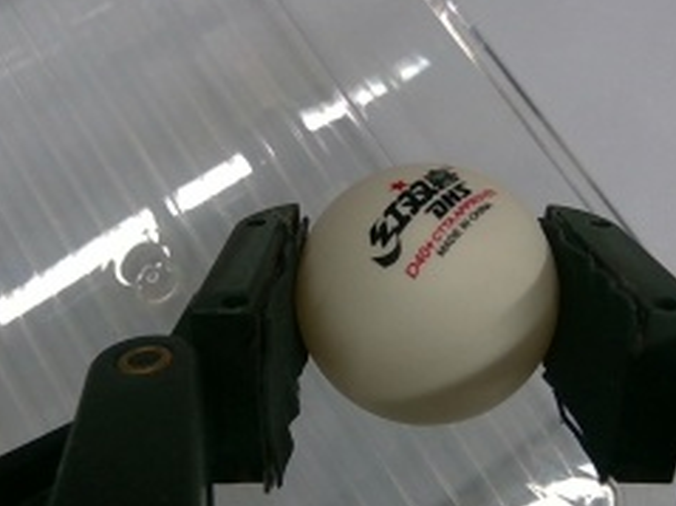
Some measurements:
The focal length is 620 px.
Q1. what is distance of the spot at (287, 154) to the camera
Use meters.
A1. That's 0.185 m.

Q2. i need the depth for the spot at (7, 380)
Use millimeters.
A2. That's 171 mm.

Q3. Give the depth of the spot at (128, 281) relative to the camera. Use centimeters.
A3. 17.7 cm.

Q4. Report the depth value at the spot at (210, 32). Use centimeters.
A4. That's 19.2 cm.

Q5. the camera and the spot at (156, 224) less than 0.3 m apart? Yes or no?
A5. Yes

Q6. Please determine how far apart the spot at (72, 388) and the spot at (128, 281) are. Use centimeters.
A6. My estimate is 3.2 cm.

